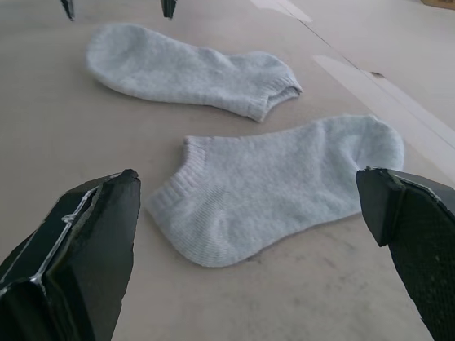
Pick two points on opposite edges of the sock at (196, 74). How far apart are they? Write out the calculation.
Real size ≈ 18.6 cm
Edges: (87, 50), (297, 96)
Size in the image = sqrt((297 - 87)^2 + (96 - 50)^2) = 215 px
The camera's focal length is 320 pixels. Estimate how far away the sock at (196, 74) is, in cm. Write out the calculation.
Depth = focal length * real size / size in the image = 320 * 18.6 / 215 = 27.7 cm
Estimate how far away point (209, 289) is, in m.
0.154
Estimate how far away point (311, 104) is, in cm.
27.3
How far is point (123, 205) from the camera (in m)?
0.084
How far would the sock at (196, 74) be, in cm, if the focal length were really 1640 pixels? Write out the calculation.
Depth = focal length * real size / size in the image = 1640 * 18.6 / 215 = 141.9 cm
